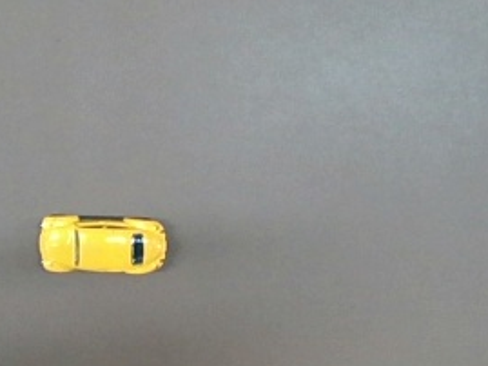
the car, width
approx. 44 mm
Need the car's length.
approx. 103 mm
